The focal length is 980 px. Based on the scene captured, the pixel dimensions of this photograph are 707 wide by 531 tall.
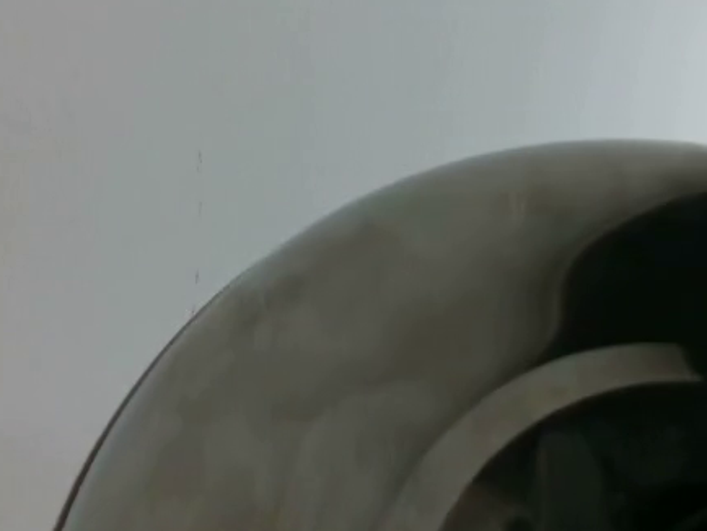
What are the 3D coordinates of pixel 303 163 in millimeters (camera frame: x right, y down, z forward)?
(-23, -48, 459)

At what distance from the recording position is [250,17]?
0.397 metres

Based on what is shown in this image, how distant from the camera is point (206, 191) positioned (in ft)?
1.409

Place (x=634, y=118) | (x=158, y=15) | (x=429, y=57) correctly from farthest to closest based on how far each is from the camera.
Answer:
(x=634, y=118) > (x=429, y=57) > (x=158, y=15)

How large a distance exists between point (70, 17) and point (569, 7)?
0.307 metres

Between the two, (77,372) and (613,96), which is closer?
(77,372)

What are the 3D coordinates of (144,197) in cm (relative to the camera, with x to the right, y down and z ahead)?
(-8.7, -2.8, 41.4)

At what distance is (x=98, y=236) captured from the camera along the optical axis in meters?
0.415

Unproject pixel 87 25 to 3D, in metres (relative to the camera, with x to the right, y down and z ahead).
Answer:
(-0.093, -0.085, 0.350)

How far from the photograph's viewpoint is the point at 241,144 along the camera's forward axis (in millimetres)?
427

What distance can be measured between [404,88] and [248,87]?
0.100m

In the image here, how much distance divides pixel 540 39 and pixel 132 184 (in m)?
0.257

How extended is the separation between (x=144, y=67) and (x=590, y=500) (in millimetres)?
315

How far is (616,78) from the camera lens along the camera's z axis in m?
0.622

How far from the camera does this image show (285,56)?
0.420 metres

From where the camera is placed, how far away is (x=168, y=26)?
1.223ft

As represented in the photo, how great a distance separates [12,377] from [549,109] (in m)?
0.336

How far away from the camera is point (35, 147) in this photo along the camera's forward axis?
37.0 centimetres

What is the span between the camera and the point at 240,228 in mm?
451

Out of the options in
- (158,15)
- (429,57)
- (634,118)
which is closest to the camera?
(158,15)

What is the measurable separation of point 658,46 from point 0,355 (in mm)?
448

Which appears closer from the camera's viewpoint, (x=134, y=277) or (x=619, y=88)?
(x=134, y=277)
